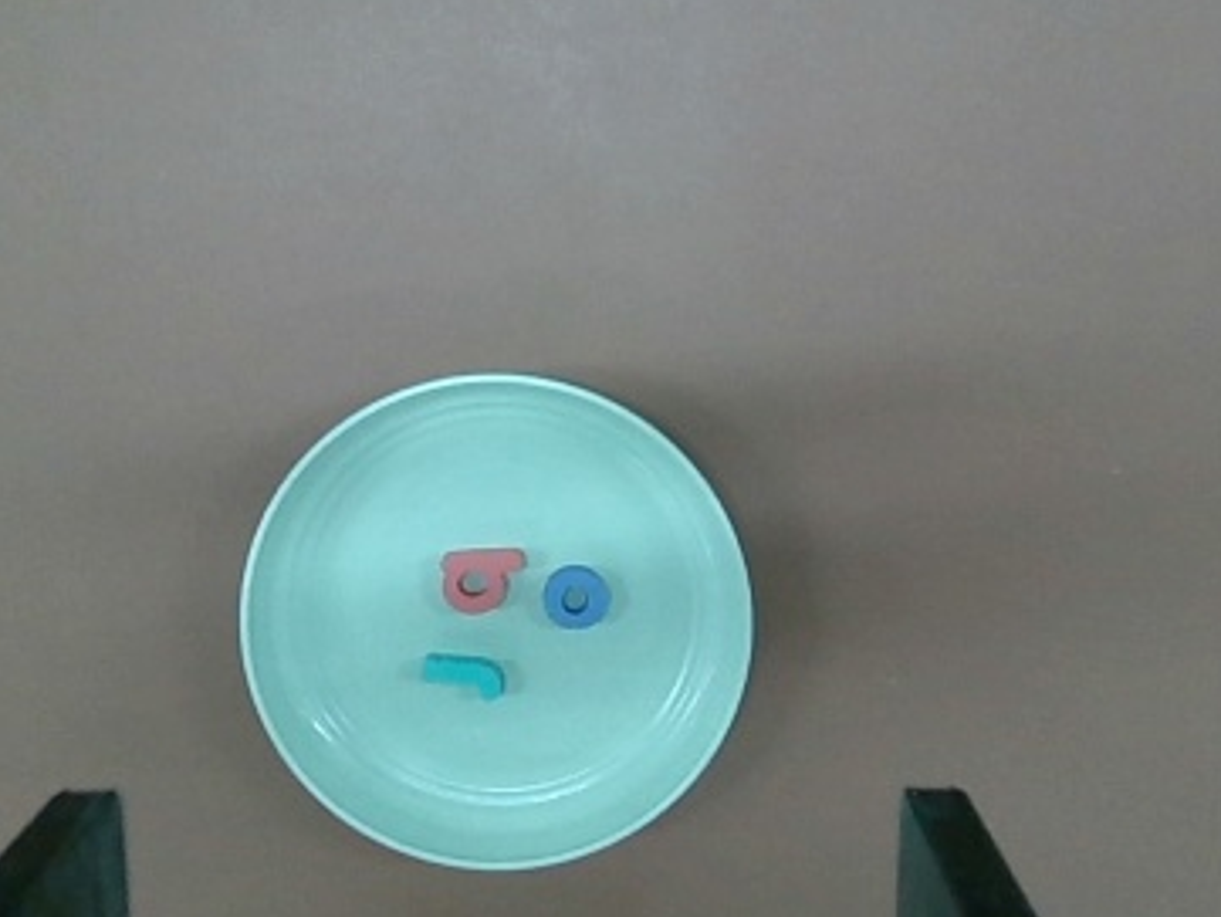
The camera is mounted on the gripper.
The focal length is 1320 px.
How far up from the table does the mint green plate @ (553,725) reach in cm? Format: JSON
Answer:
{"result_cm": 2.3}
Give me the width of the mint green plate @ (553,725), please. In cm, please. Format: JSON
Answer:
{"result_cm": 19.7}
